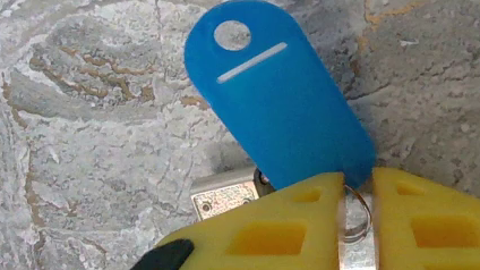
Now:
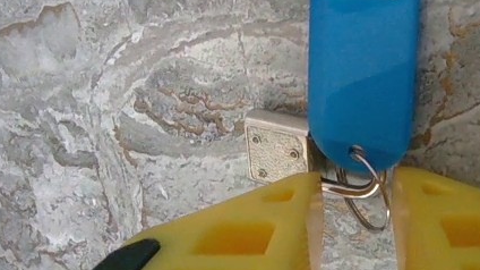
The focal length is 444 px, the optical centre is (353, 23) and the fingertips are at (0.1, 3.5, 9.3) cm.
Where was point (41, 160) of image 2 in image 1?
out of view
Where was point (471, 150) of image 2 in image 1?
[371, 129]
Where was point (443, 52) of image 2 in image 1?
[355, 36]
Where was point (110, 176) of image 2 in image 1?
out of view
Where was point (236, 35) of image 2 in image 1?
out of view
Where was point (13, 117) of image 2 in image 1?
out of view
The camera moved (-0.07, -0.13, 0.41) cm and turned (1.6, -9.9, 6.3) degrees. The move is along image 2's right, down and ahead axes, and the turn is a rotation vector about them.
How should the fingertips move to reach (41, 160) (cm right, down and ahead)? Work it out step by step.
Same point in image 1: out of view, so can't triangulate
Depth by eye: about 16.0 cm
Right of the camera: about -11.4 cm
Down from the camera: about 5.0 cm
From the fingertips = (right, down, depth) - fingertips = (-11.4, 5.0, 16.0) - (0.1, 3.5, 9.3) = (-11.5, 1.5, 6.7) cm
If I closed now, would that point be between the fingertips? no
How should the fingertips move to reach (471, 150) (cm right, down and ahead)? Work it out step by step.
Same point in image 1: (371, 129)
Lens distortion: small
Corrected for the turn = (371, 129) rotated by (-1.6, 9.9, -6.3) degrees = (462, 138)
Parallax in y = 138 - 150 = -12 px
Pixels from centre = 138 - 23 = 115 px
Depth = (focal length * move down - pixels from centre * move ahead) / parallax = (444 * (-0.13) - 115 * 0.41) / (-12) = (-57.72 - 47.15) / (-12) = -104.87 / (-12) = 8.7 cm
Right of the camera = (x - centre x) * depth / focal length = (471 - 353) * 8.7 / 444 = 2.3 cm
Down from the camera = (y - centre y) * depth / focal length = (150 - 23) * 8.7 / 444 = 2.5 cm
From the fingertips = (right, down, depth) - fingertips = (2.3, 2.5, 8.7) - (0.1, 3.5, 9.3) = (2.2, -1.0, -0.6) cm
If I closed now, would that point be between the fingertips? maybe
